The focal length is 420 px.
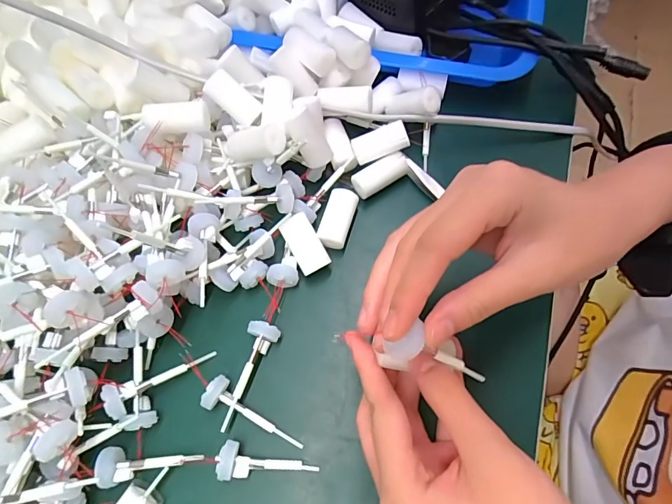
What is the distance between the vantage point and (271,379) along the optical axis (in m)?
0.269

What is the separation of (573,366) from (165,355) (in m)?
0.384

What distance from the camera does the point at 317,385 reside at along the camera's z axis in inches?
10.59

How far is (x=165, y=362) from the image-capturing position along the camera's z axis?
279 millimetres

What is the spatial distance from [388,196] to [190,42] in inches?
7.47

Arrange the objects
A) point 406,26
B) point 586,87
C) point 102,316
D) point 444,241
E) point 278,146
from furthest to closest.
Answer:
point 406,26 > point 586,87 > point 278,146 > point 102,316 > point 444,241

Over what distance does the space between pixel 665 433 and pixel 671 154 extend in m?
0.197

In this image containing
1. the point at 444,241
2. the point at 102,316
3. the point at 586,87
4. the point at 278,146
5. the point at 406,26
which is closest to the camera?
the point at 444,241

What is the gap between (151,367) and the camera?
0.907 feet

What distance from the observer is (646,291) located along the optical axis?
0.894 feet

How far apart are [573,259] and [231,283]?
7.83 inches

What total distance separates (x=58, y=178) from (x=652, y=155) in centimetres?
36.5

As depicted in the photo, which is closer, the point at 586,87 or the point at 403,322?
the point at 403,322

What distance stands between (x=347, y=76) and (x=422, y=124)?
67 mm

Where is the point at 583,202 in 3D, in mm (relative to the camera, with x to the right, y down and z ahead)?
(115, -23, 197)

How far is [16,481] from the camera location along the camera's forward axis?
0.214m

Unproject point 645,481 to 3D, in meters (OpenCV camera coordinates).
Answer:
(0.218, 0.161, 0.296)

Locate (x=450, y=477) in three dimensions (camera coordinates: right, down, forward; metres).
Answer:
(0.048, 0.094, 0.176)

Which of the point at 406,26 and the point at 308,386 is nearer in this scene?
the point at 308,386

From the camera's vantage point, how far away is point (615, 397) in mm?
353

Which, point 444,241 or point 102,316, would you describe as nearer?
point 444,241

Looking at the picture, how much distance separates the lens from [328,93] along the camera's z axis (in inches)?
12.80

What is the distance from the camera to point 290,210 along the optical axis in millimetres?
298
